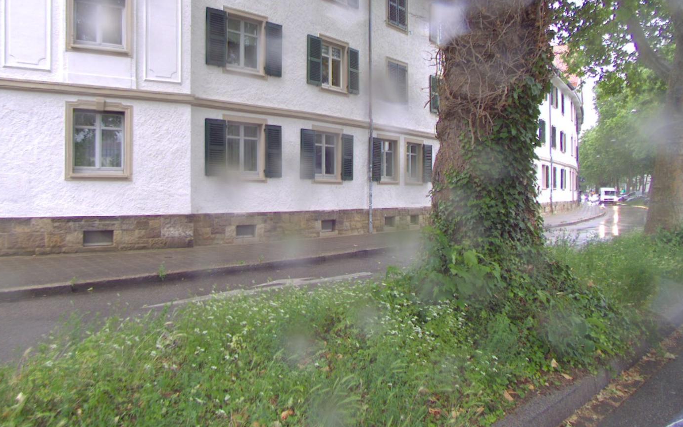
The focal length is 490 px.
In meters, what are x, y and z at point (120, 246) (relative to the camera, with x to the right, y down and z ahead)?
(-5.38, 0.79, 11.49)

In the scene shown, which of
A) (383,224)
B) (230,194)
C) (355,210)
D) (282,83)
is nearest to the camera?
(230,194)

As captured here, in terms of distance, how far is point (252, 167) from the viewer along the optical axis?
14.5 metres

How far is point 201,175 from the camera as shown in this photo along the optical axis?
1295 cm

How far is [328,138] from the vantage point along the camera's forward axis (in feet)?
56.3

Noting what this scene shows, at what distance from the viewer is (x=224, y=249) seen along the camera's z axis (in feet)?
39.1

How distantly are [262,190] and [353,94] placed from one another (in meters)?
5.18

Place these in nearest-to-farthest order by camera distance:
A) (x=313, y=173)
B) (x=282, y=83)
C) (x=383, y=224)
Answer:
(x=282, y=83) → (x=313, y=173) → (x=383, y=224)

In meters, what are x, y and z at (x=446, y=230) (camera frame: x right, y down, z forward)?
(1.02, 0.15, 5.01)

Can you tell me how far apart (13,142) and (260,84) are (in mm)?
6653

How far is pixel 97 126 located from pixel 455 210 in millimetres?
9688

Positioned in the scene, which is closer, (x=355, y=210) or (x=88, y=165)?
(x=88, y=165)

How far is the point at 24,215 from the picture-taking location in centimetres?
1044

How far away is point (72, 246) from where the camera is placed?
11.0 metres

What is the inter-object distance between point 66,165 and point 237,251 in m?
4.48

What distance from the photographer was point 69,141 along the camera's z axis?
10.9 meters

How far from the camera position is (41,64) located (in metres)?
10.5

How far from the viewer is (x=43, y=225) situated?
10609 mm

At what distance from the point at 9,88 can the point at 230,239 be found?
644 centimetres

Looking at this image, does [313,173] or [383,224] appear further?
[383,224]

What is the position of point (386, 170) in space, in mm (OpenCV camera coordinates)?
(1690, -1602, 19044)

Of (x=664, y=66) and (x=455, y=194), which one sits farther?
(x=664, y=66)

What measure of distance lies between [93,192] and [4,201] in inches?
74.3
